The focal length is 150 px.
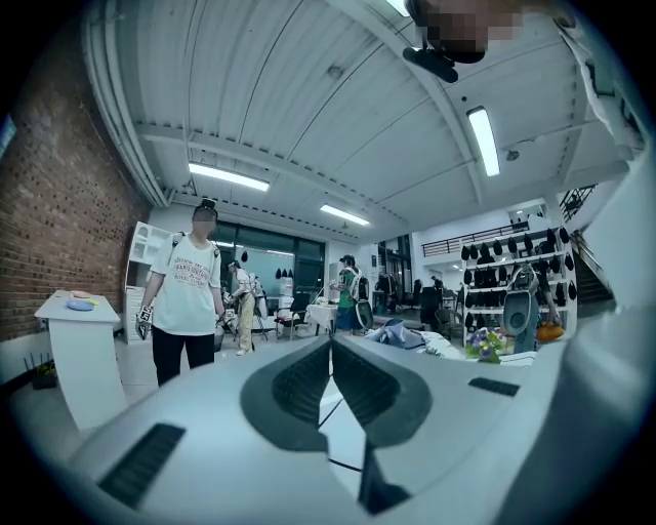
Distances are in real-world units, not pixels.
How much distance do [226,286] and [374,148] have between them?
3872mm

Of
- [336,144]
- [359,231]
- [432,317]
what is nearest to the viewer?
[336,144]

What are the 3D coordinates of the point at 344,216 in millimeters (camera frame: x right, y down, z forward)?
(328, -922, 3067)

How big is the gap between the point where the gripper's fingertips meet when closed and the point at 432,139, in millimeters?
2488

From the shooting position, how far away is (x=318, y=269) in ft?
15.146

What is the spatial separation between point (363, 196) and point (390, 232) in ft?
6.236

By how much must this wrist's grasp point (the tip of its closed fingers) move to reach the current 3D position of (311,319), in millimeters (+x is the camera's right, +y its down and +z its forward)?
(-345, 1041, 2721)

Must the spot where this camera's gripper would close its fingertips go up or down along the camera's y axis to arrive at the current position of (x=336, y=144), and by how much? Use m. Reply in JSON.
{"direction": "up", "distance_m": 1.602}

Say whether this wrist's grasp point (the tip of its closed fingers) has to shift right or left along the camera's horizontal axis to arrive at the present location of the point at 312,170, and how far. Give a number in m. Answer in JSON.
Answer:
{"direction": "left", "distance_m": 0.274}

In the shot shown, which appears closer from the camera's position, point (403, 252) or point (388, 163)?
point (388, 163)

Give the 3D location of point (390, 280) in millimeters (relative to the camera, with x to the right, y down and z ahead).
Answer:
(2102, 634, 5085)

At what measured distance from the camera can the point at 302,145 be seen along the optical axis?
1.756 metres

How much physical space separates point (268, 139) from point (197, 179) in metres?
1.751

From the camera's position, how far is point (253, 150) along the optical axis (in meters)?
1.720

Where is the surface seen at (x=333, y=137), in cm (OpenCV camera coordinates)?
(6.1, -156.8, 164.2)

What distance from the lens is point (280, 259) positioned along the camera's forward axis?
13.152 ft

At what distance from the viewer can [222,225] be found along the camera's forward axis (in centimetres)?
324.6

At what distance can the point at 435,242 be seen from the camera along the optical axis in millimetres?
4906

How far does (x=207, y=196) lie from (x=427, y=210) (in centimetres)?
499.9

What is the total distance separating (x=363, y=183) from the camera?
2.503 m

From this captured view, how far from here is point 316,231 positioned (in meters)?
4.380

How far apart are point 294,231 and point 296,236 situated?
0.328 m

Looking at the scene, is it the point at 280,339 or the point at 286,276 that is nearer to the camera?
the point at 280,339

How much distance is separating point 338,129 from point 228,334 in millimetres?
3847

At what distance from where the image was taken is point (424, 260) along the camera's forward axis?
5063 millimetres

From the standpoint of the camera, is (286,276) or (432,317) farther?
(286,276)

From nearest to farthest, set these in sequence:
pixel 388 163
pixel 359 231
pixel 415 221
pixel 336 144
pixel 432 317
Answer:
1. pixel 336 144
2. pixel 388 163
3. pixel 432 317
4. pixel 415 221
5. pixel 359 231
